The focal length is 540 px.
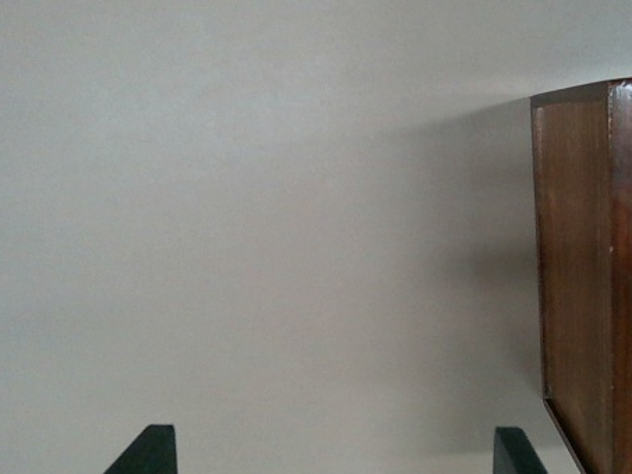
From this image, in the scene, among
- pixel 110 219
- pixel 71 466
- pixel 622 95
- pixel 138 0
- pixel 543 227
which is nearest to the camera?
pixel 622 95

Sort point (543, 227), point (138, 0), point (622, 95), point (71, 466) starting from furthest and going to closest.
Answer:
point (71, 466)
point (138, 0)
point (543, 227)
point (622, 95)

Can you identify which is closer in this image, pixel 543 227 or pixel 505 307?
pixel 543 227

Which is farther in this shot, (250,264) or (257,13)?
(250,264)

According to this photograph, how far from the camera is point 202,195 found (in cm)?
61.5

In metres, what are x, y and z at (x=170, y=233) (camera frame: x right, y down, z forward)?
(-0.162, -0.004, 0.630)

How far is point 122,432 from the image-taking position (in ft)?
2.27

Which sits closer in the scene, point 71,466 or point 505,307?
point 505,307

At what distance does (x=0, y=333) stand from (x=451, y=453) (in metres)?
0.56

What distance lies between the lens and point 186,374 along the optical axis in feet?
2.17

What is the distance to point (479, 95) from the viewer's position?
0.55m

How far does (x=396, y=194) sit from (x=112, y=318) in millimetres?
366

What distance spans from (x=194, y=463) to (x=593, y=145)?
58.6cm

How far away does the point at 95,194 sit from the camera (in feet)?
2.08

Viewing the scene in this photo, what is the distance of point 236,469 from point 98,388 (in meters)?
0.20

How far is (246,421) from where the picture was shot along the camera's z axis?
0.66 m

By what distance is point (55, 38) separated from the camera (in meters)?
0.60

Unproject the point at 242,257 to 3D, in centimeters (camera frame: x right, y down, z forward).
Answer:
(-8.2, 2.3, 62.3)

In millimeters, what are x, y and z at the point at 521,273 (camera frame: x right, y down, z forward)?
(227, 41, 578)

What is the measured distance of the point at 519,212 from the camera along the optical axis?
0.56 metres

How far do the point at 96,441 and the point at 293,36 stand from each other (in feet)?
1.78

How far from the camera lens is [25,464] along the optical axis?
0.72 metres

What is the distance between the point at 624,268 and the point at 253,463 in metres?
0.50
